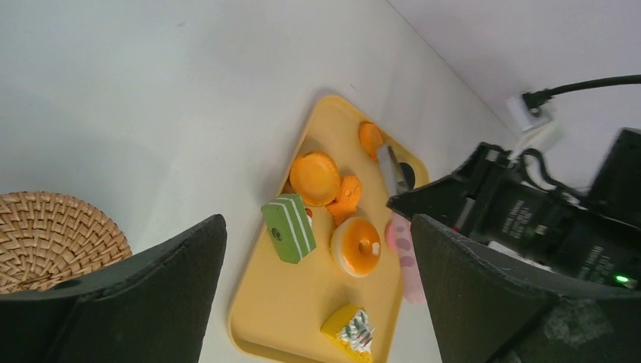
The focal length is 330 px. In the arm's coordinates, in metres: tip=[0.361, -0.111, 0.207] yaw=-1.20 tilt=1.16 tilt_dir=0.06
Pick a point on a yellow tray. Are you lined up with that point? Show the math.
Yellow tray: pixel (290, 295)
Where the gripper would land, going straight down: (200, 231)
Offset right in the picture ~ 0.099 m
Offset up in the picture ~ -0.068 m
Picture right, in the arm's axes = (cos(yaw), sin(yaw)) = (cos(-1.20), sin(-1.20)) = (0.362, -0.932)
Picture up, in the arm's axes = (-sin(yaw), cos(yaw)) = (0.932, 0.362)
Move = offset right * picture right + offset up * picture up = 0.099 * (0.362, -0.932) + (-0.068) * (0.932, 0.362) = (-0.028, -0.117) m
Target = tip + move = (0.361, -0.111) + (-0.028, -0.117) = (0.333, -0.228) m
Length of the move = sqrt((-0.028)**2 + (-0.117)**2) = 0.120 m
Lined up (within 0.02 m)? 0.120 >= 0.02, so no
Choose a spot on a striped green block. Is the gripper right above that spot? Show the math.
Striped green block: pixel (290, 232)
Where the gripper would land, going straight down: (200, 231)
Offset right in the picture ~ 0.077 m
Offset up in the picture ~ -0.001 m
Picture right, in the arm's axes = (cos(yaw), sin(yaw)) = (cos(-1.20), sin(-1.20)) = (0.362, -0.932)
Picture up, in the arm's axes = (-sin(yaw), cos(yaw)) = (0.932, 0.362)
Move = offset right * picture right + offset up * picture up = 0.077 * (0.362, -0.932) + (-0.001) * (0.932, 0.362) = (0.027, -0.072) m
Target = tip + move = (0.361, -0.111) + (0.027, -0.072) = (0.388, -0.183) m
Length of the move = sqrt(0.027**2 + (-0.072)**2) = 0.077 m
Lined up (within 0.02 m)? 0.077 >= 0.02, so no
